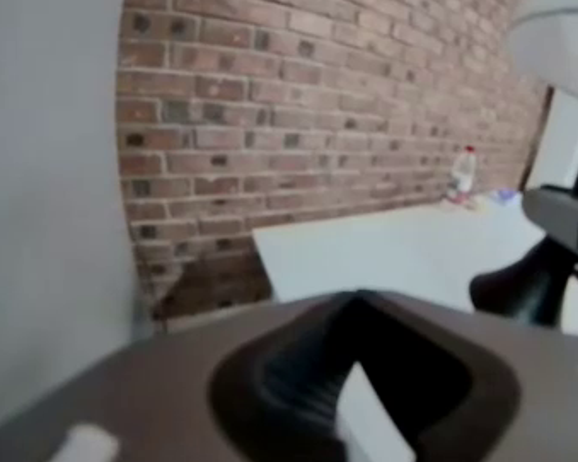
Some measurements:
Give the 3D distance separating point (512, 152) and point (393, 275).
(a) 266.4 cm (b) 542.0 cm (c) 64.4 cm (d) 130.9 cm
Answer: d
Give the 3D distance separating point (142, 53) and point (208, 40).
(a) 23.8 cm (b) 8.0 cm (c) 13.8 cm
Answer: c
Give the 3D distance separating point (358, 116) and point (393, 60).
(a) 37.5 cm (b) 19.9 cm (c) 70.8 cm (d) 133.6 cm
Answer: b
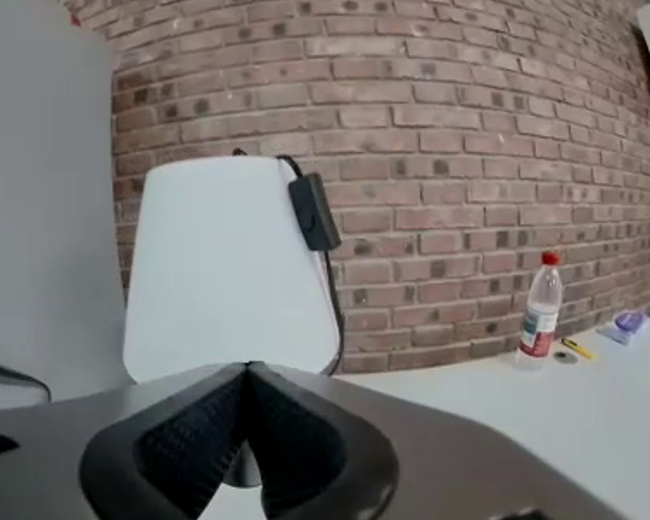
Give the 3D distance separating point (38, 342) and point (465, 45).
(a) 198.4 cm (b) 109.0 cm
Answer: b
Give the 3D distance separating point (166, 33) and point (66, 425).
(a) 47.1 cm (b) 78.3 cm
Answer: b
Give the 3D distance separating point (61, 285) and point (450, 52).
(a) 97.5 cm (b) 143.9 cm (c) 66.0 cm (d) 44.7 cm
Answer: a
